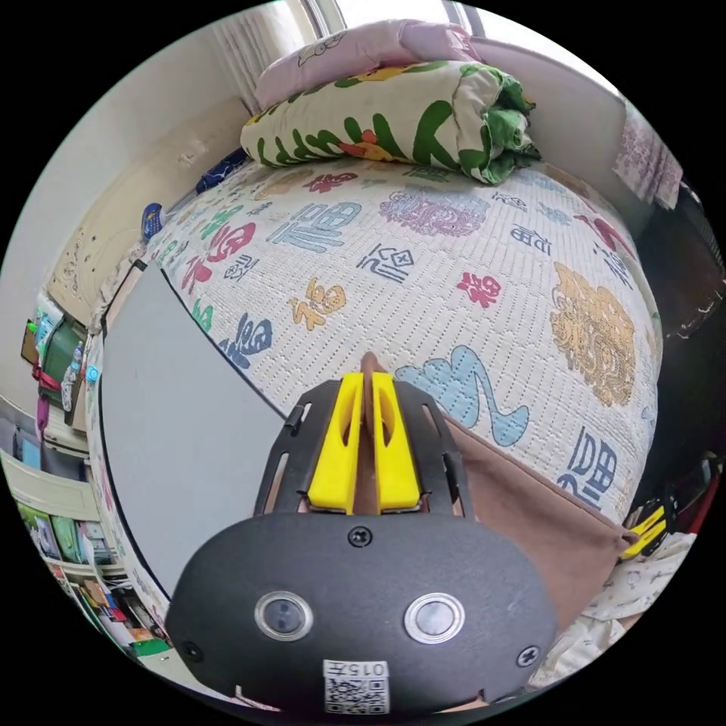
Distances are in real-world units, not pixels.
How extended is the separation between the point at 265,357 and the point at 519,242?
465 mm

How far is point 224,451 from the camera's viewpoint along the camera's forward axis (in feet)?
0.75

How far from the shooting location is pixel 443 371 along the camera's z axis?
0.742 feet

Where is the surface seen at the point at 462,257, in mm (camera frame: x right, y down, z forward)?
(150, -173, 281)

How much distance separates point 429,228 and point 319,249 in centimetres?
19.9

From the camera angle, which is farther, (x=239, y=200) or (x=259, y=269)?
(x=239, y=200)

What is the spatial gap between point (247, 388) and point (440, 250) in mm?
348

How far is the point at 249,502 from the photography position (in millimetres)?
200

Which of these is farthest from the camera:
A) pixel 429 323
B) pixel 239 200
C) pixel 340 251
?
pixel 239 200

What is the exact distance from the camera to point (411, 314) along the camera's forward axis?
258mm

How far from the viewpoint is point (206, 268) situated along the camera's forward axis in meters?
0.41

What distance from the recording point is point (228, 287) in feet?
1.15

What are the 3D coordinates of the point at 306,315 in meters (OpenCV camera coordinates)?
(-0.082, -0.076, 0.285)

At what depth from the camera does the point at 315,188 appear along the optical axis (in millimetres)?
457

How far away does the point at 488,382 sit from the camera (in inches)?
8.40

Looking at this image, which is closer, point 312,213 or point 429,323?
point 429,323

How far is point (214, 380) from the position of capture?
26.9 centimetres

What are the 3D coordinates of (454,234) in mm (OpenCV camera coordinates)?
(154, -233, 302)

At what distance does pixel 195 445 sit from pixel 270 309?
0.24 m

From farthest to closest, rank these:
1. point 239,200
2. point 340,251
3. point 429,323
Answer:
1. point 239,200
2. point 340,251
3. point 429,323

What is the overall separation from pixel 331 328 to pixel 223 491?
260mm

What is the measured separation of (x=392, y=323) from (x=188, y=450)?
0.35 meters

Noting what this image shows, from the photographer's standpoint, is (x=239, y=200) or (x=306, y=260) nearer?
(x=306, y=260)
